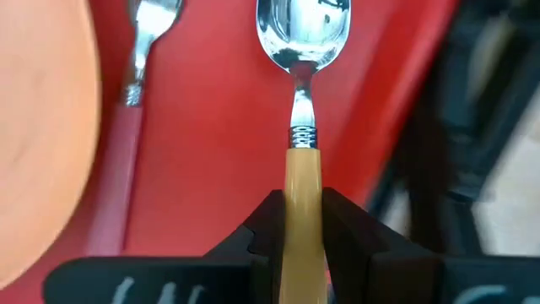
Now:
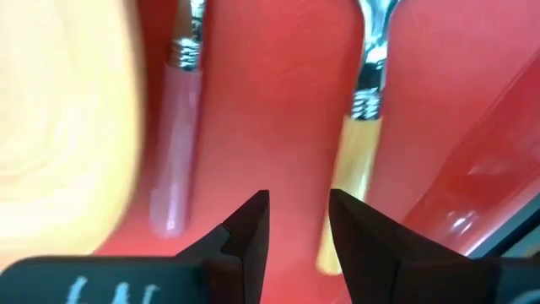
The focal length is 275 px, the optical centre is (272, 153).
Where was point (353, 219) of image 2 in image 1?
on the gripper
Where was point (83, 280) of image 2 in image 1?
on the gripper
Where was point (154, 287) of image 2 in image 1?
on the gripper
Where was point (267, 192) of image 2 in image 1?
on the gripper
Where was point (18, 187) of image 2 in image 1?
out of view
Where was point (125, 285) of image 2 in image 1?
on the gripper
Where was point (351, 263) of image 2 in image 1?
on the gripper
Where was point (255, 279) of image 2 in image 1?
on the gripper
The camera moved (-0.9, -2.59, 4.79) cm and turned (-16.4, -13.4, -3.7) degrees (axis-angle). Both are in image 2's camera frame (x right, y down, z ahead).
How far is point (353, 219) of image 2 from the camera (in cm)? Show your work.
Same point in image 1: it moves with the camera, so can't triangulate
Depth by eye ≈ 8.0 cm
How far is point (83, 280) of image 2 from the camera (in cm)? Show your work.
Same point in image 1: it moves with the camera, so can't triangulate
Depth by eye ≈ 3.6 cm
